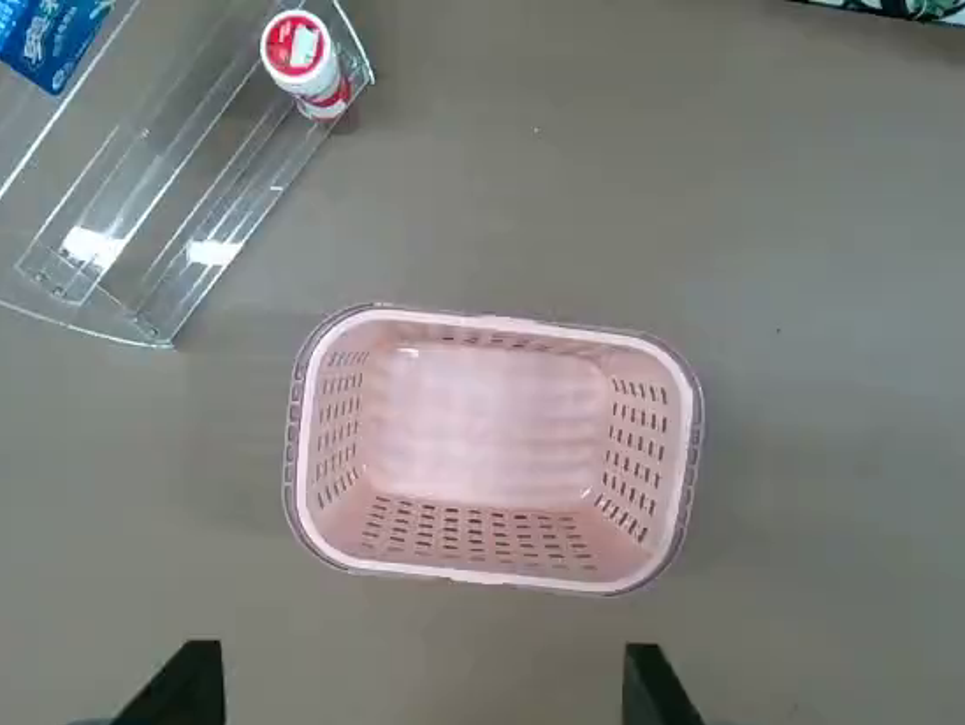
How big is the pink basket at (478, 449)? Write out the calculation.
Actual size ≈ 29.6 cm
Opposite edges: (289, 431), (695, 469)
Size in pixels = √((695 − 289)² + (469 − 431)²) = 408 px
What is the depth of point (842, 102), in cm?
63.8
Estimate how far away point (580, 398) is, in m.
0.661
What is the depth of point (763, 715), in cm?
71.7
